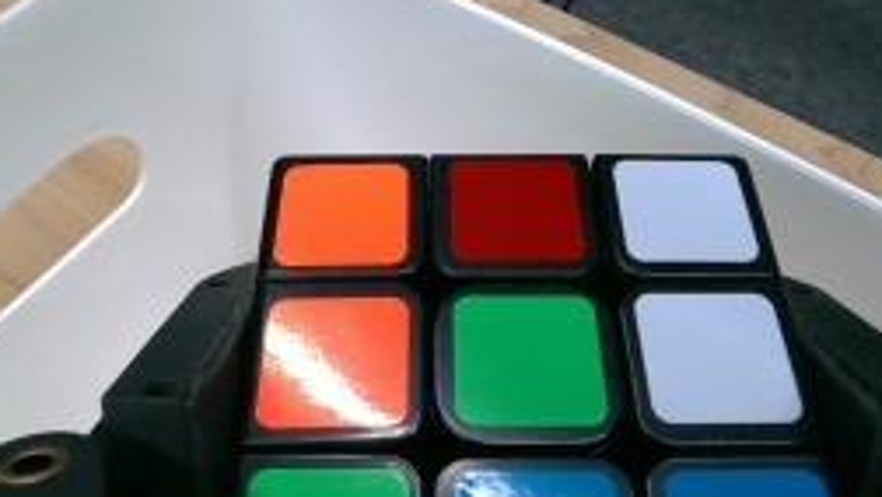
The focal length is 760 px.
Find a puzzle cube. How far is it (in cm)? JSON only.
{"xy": [537, 407], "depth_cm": 8.0}
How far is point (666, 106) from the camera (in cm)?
13.1
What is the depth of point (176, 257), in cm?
23.0
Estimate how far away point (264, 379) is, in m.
0.08
